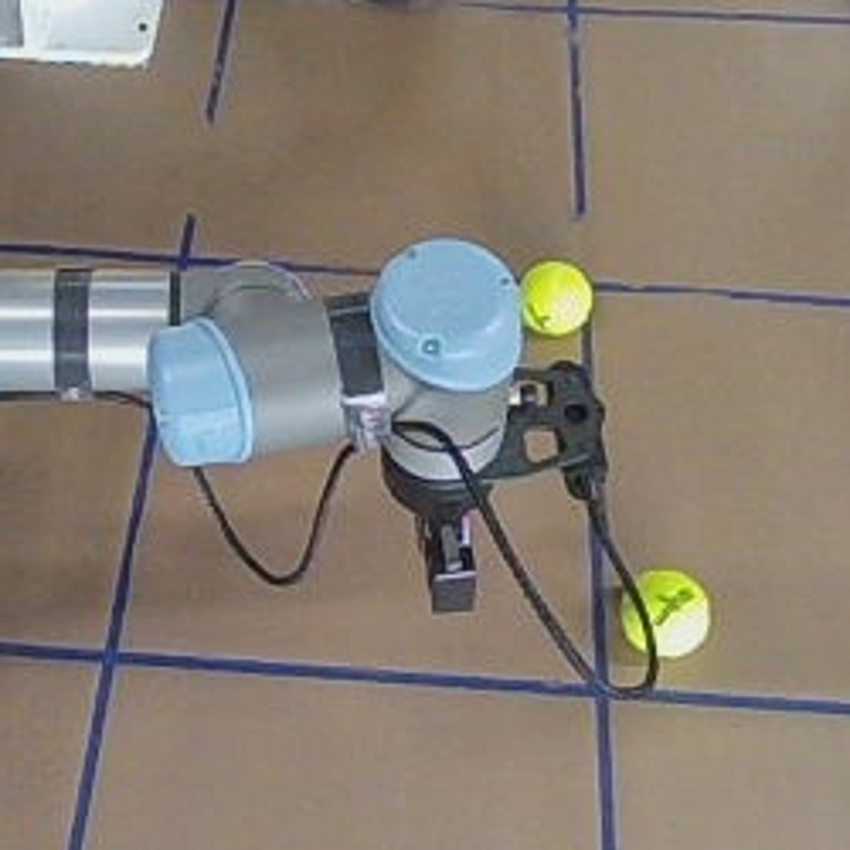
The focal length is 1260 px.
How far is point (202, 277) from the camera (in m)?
0.77
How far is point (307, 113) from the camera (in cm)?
136.5
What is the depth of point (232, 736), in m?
0.98
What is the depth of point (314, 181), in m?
1.31
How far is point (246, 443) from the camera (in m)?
0.64
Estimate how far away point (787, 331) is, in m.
1.21
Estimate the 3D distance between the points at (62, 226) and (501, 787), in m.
0.68
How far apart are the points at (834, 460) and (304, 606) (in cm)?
49.1
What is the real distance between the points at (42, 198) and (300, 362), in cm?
74.1
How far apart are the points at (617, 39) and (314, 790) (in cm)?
89.3
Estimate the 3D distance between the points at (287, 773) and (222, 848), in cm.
7.1
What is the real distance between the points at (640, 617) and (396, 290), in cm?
49.8
